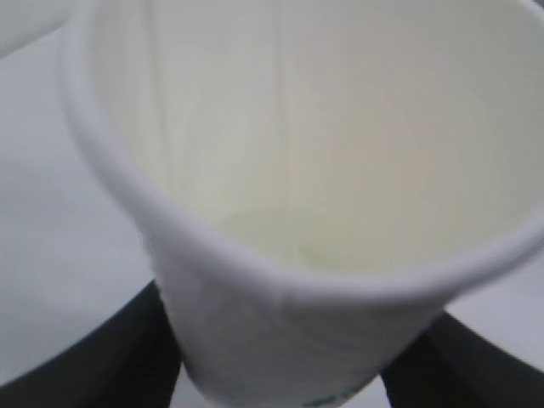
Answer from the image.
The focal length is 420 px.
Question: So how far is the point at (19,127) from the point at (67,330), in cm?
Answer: 20.5 centimeters

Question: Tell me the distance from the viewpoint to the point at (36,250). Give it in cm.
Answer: 25.1 centimeters

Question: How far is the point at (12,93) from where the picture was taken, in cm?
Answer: 37.9 centimeters

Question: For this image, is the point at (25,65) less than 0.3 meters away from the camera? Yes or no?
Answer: no

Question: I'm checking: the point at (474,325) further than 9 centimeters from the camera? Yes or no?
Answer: yes

